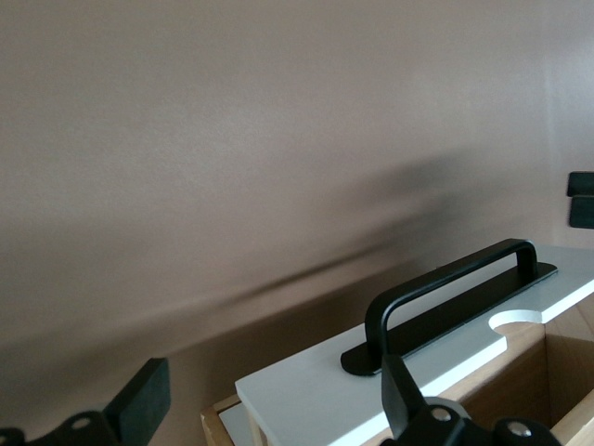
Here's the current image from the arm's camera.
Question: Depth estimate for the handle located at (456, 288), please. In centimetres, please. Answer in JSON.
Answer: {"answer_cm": 26.6}

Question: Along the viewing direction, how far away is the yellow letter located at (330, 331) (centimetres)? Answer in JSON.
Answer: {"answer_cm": null}

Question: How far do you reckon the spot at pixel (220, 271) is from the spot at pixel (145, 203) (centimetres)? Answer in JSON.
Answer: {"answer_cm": 8.6}

